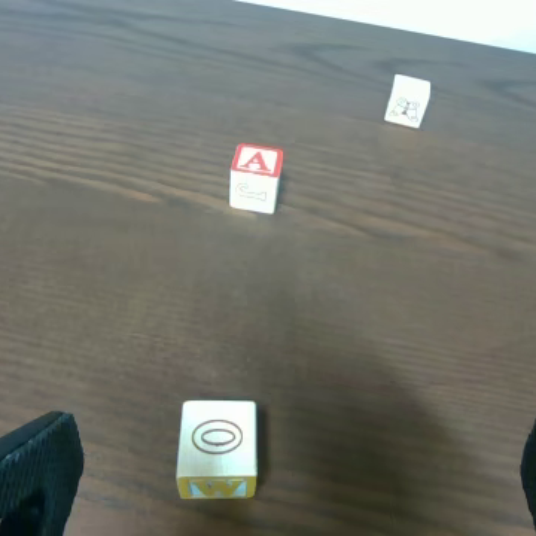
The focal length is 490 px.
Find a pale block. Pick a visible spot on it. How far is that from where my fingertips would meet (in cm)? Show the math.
Where the fingertips would meet: at (293, 440), depth ~ 9.5 cm
Pale block: at (408, 99), depth ~ 39.3 cm
Forward = object depth - fingertip depth = 39.3 - 9.5 = 29.8 cm
Right of the fingertips ~ 9.1 cm
Down from the fingertips ~ -17.3 cm
Total distance = sqrt(forward**2 + right**2 + down**2) = sqrt(29.8**2 + 9.1**2 + (-17.3)**2) = 35.6 cm
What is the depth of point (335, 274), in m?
0.29
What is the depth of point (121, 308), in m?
0.26
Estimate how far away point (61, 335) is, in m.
0.24
